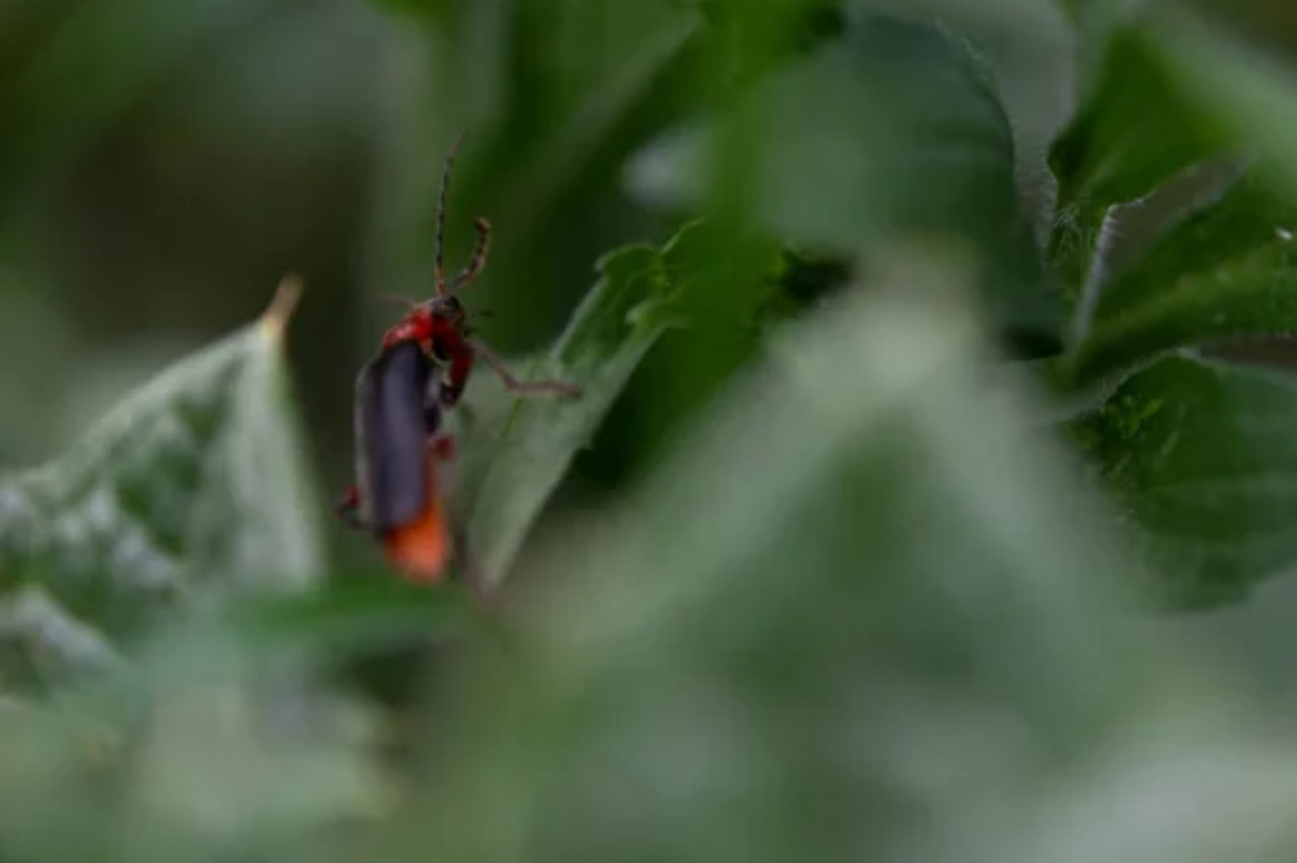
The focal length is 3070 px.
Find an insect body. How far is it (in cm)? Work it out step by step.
Location: (415, 417)
Opposite edges: (394, 563), (455, 145)
Apparent size = √((455 − 394)² + (563 − 145)²) = 422 px
Physical size ≈ 1.9 cm
Depth = focal length × physical size / apparent size = 3070 × 1.9 / 422 = 13.8 cm
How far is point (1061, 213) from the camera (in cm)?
13.3
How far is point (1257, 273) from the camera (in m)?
0.131
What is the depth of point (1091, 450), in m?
0.129
